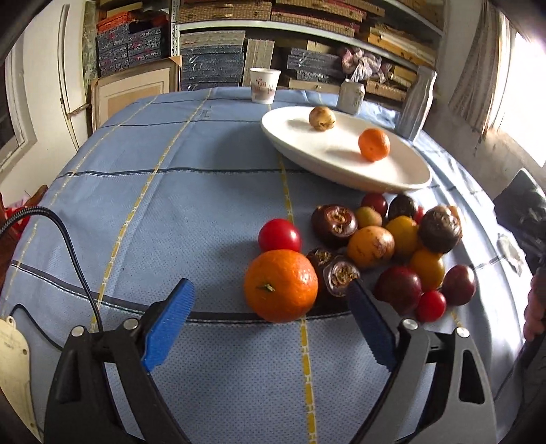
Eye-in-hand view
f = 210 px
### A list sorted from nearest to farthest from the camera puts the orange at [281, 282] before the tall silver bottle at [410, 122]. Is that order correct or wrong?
correct

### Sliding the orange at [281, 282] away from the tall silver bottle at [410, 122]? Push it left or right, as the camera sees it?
left

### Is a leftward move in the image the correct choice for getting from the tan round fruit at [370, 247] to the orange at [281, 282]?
yes

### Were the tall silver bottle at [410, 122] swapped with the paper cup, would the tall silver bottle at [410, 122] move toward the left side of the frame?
yes

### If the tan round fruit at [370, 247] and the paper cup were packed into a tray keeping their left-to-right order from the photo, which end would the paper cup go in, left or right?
left

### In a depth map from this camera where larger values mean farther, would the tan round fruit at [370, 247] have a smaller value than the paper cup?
yes

